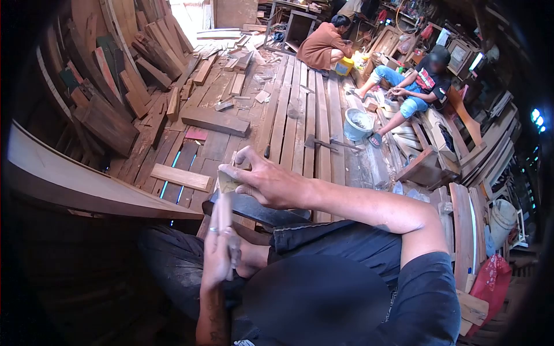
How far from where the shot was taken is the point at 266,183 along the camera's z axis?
292 millimetres

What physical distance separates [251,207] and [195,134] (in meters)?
1.07

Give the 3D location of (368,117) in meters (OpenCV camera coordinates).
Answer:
(0.799, -0.491, 1.429)

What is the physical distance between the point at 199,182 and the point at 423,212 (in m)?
1.12

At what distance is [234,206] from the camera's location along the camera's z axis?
437 millimetres

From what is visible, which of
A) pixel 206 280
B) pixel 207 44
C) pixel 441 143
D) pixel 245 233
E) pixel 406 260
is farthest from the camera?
pixel 207 44

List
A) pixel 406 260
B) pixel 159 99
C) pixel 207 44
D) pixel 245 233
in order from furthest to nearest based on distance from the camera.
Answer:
pixel 207 44 > pixel 159 99 > pixel 245 233 > pixel 406 260

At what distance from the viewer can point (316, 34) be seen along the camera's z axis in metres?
1.49

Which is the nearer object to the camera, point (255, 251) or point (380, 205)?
point (380, 205)

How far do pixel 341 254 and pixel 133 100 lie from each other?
1.75m

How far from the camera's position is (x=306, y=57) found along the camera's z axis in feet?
5.59

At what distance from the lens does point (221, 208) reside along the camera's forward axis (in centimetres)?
33.8

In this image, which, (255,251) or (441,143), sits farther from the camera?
(441,143)

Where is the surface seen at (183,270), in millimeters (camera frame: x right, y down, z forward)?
(-259, 262, 363)

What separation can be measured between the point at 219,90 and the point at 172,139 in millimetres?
651

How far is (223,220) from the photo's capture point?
336 millimetres

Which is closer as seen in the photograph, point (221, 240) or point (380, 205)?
point (380, 205)

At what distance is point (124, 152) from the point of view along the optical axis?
38.97 inches

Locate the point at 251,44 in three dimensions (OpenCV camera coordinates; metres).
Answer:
(-0.418, -1.772, 1.982)

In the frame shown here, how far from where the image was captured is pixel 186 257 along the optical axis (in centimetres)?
40.5

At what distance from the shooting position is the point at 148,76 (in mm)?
1290

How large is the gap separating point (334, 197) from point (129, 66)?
184.7 centimetres

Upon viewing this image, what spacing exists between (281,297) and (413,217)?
0.926ft
